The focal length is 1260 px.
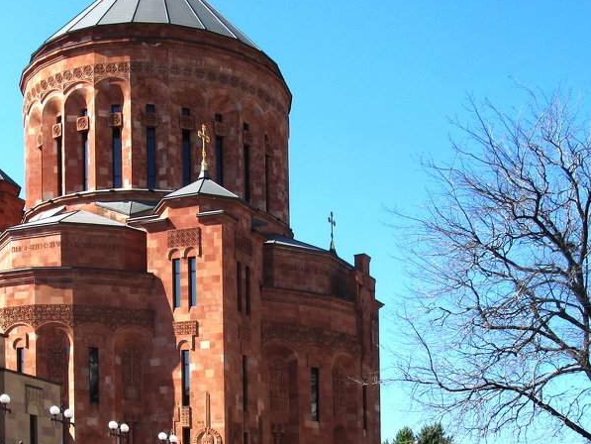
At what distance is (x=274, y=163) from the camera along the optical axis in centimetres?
4698

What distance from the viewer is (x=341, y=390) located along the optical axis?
4186cm

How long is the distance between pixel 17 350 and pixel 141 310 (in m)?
4.00

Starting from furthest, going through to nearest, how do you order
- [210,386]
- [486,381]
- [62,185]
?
1. [62,185]
2. [210,386]
3. [486,381]

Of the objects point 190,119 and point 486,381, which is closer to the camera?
point 486,381

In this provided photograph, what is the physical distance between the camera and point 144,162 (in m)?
43.8

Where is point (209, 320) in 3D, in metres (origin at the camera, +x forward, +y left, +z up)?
(37.39, 2.57, -2.94)

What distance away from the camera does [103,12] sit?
45939mm

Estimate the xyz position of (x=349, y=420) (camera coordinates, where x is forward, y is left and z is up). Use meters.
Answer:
(41.73, -1.81, -6.60)

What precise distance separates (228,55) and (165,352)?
1245 cm

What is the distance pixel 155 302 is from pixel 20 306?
424 centimetres

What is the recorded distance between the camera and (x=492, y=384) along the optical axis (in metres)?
20.3

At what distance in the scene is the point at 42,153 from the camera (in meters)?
45.2

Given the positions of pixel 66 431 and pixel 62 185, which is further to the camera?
pixel 62 185

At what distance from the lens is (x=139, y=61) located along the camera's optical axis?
4408 cm

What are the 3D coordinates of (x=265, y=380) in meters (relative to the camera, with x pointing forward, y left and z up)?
(39.82, 0.94, -5.02)

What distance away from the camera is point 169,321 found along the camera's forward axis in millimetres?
38132

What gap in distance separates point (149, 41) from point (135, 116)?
279cm

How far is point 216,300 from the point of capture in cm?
3749

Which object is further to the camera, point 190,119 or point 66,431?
point 190,119

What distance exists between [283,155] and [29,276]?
41.0 ft

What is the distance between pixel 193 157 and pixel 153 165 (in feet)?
4.75

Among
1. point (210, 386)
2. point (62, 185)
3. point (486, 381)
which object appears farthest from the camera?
point (62, 185)
